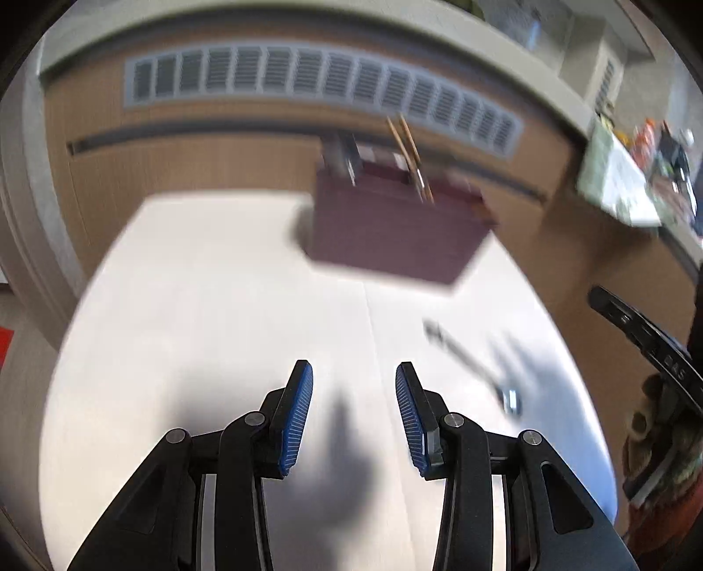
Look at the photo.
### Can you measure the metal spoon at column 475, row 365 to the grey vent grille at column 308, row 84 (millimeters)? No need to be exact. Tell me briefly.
Close to 365 millimetres.

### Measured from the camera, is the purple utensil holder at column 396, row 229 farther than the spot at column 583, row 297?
no

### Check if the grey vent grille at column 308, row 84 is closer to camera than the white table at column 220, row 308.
no

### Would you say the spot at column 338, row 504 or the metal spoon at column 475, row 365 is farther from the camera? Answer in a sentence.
The metal spoon at column 475, row 365 is deeper.

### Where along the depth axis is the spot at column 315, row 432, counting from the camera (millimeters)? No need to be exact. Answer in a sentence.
The spot at column 315, row 432 sits about 166 millimetres away.

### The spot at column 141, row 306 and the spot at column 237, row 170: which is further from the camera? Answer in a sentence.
The spot at column 237, row 170 is more distant.

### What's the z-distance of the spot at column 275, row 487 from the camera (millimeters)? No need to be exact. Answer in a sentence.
I'd say 133 millimetres.

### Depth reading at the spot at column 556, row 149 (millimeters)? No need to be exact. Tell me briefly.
Maybe 332 millimetres.

